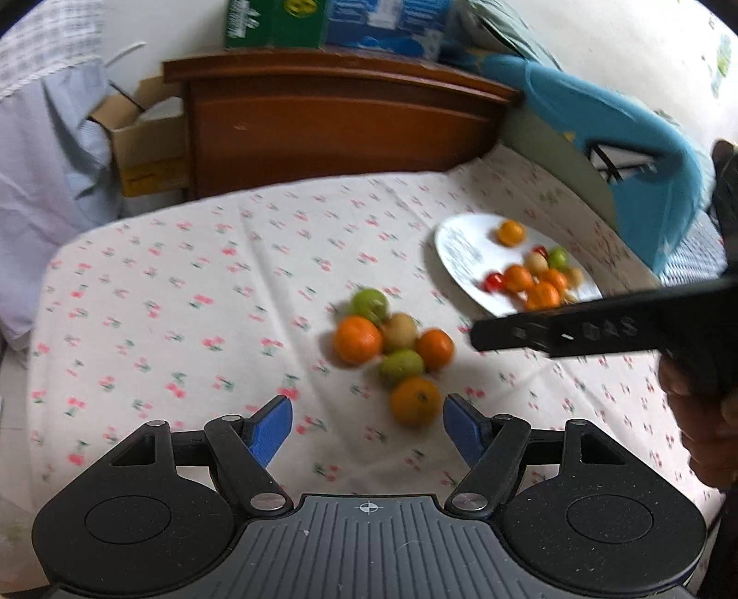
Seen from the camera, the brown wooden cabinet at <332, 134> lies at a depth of 40.4cm.
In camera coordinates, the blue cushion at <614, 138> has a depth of 29.5cm.
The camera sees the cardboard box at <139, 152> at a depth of 41.3cm.
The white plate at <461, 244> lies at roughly 35.6cm from the camera.
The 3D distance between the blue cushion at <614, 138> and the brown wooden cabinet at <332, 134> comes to 36.1cm.
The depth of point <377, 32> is 47.7cm.
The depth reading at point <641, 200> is 28.3cm.
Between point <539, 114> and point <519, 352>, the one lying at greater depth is point <539, 114>.
